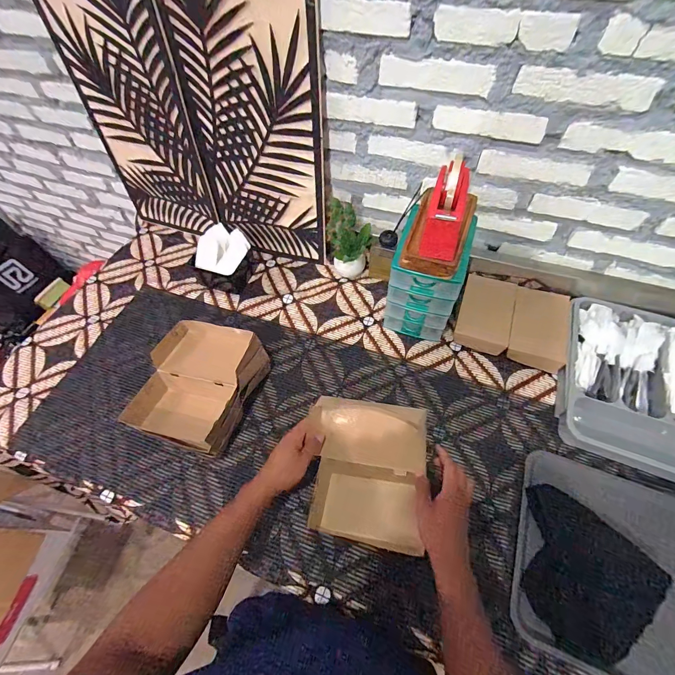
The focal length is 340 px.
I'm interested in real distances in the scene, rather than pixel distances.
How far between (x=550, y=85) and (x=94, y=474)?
102.9 centimetres

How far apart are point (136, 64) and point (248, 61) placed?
265 millimetres

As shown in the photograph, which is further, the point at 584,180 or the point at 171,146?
the point at 171,146

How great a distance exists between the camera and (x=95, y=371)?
78.6cm

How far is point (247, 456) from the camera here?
0.66 meters

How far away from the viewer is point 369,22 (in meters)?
0.54

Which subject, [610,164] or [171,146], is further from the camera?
[171,146]

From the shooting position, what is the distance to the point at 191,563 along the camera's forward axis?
418 mm

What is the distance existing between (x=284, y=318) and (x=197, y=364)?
23.7 centimetres

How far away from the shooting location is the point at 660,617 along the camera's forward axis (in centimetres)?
47.8

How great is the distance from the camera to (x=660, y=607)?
0.48m

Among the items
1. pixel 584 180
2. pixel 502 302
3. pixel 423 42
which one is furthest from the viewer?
pixel 502 302

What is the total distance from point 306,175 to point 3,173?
143.1 cm

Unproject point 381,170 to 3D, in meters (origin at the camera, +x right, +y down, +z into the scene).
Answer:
(0.095, -0.362, 0.738)

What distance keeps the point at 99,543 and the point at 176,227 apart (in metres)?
1.25

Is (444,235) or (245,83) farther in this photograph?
(245,83)

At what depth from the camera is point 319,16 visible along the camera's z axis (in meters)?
0.55

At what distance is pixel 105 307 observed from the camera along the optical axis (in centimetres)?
87.4

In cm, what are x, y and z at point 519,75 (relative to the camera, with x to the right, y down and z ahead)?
(28.5, -41.0, 53.1)

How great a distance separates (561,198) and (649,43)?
23.7 cm

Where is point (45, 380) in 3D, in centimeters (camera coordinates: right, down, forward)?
(-66.0, 9.6, 76.7)

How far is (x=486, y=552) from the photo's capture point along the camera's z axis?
0.55m

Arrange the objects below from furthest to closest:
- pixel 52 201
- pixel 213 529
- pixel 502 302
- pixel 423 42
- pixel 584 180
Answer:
pixel 52 201
pixel 502 302
pixel 584 180
pixel 423 42
pixel 213 529
